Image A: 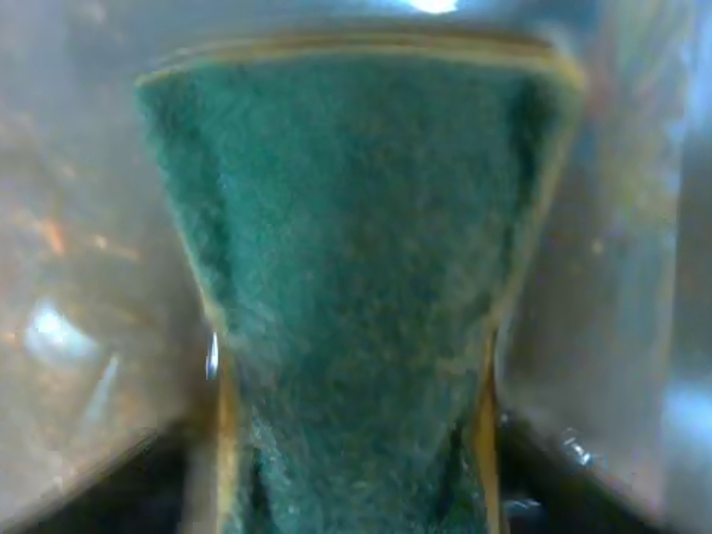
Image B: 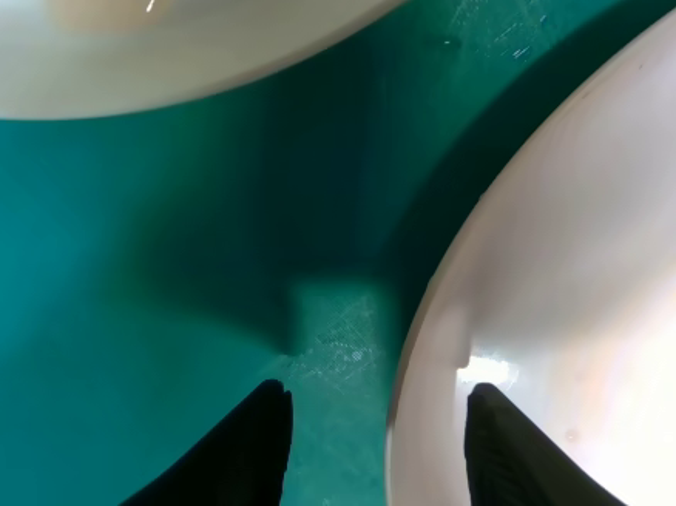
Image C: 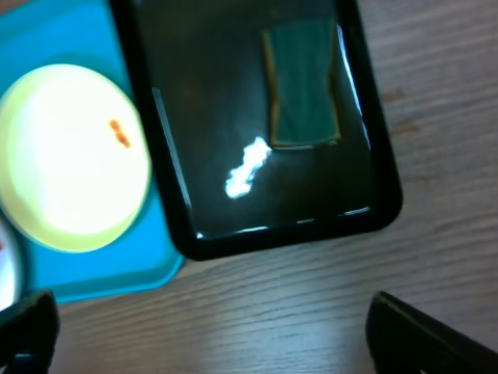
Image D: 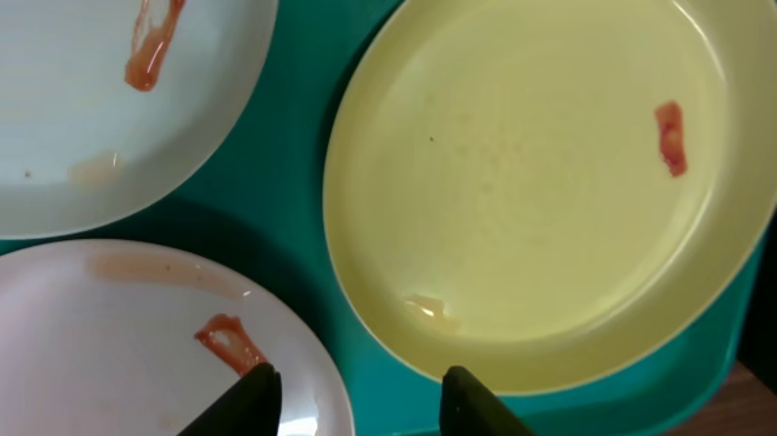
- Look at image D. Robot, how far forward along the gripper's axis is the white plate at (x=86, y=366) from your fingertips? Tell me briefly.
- Close to 6.8 cm.
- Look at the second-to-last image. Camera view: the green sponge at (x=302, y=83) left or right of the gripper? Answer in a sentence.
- For the green sponge at (x=302, y=83), it's right.
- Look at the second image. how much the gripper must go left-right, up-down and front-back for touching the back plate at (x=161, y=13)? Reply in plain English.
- To get to the back plate at (x=161, y=13): 3.4 cm left, 6.8 cm up and 1.7 cm forward.
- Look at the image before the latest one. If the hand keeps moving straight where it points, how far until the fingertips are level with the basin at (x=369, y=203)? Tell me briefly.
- 17.9 cm along the approach axis.
